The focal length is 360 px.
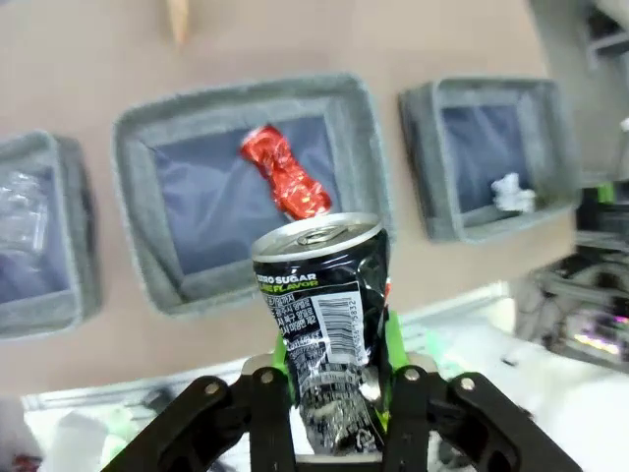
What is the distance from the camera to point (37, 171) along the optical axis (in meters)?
0.340

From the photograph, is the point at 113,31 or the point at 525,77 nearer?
the point at 113,31

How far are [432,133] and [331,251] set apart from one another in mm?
359

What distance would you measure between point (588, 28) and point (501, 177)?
273.4cm

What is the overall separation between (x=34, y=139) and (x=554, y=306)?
232.9cm

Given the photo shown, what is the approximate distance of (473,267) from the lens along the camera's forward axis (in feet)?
1.732

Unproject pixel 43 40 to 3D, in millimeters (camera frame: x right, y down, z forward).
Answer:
(-381, -276, 324)

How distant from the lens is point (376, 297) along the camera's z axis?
119mm

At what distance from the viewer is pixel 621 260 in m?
1.426

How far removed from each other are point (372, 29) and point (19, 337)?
2.004ft

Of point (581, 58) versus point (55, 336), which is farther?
point (581, 58)

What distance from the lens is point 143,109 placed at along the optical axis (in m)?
0.312

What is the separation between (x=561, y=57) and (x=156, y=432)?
2.631m

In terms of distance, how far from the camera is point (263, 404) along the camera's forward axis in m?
0.099

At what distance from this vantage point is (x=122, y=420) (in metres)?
0.515

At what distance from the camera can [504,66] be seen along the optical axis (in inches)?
20.74

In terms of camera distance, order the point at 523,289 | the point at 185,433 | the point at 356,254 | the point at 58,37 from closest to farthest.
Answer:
the point at 185,433
the point at 356,254
the point at 58,37
the point at 523,289

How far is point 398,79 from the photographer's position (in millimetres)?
470

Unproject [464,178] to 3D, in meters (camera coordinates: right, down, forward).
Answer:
(0.219, -0.094, 0.503)

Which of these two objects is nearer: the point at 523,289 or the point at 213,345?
the point at 213,345

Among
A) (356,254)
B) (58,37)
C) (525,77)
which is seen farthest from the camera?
(525,77)

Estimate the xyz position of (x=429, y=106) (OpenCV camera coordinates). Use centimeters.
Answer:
(13.5, -16.4, 40.1)

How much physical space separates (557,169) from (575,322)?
184.8cm
